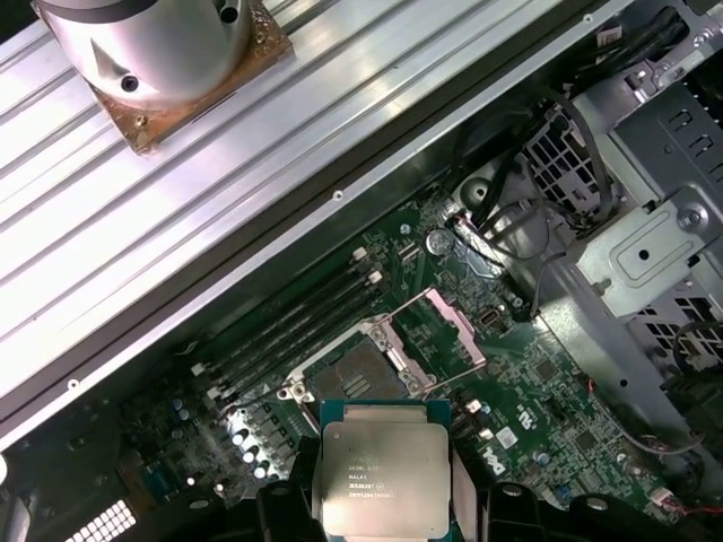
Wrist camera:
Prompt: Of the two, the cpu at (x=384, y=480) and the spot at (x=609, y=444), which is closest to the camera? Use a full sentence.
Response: The nearer to the camera, of the cpu at (x=384, y=480) and the spot at (x=609, y=444), is the cpu at (x=384, y=480).

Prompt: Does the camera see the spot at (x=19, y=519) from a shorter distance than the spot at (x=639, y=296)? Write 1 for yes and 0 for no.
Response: 1

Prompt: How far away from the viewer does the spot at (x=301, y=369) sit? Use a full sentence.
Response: From where the picture was taken, the spot at (x=301, y=369) is about 33.1 centimetres away.

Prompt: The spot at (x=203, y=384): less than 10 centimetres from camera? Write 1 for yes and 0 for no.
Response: 0

